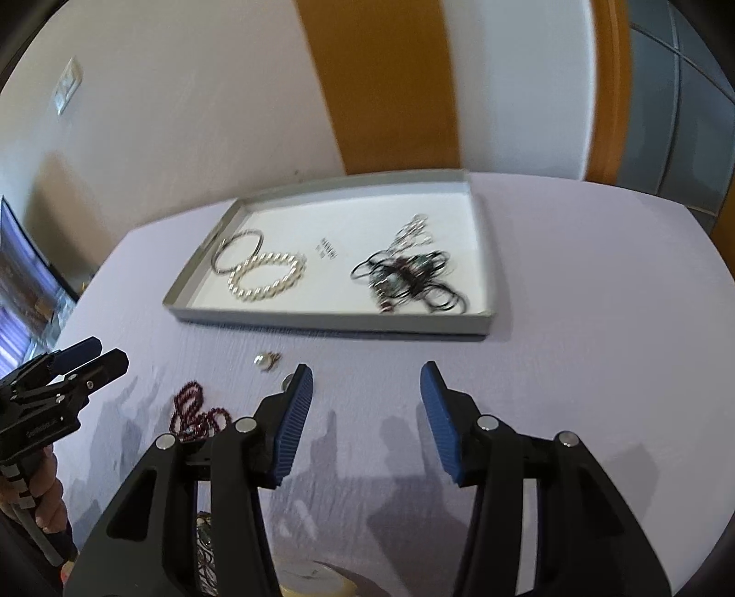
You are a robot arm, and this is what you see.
the point at column 296, row 79-the point at column 425, row 250 closer to camera: the point at column 425, row 250
the point at column 296, row 79 → the point at column 308, row 270 length: 27.1 centimeters
the point at column 542, row 163–the point at column 430, row 500 distance: 41.5 centimeters
depth of the point at column 308, row 270: 25.6 centimeters
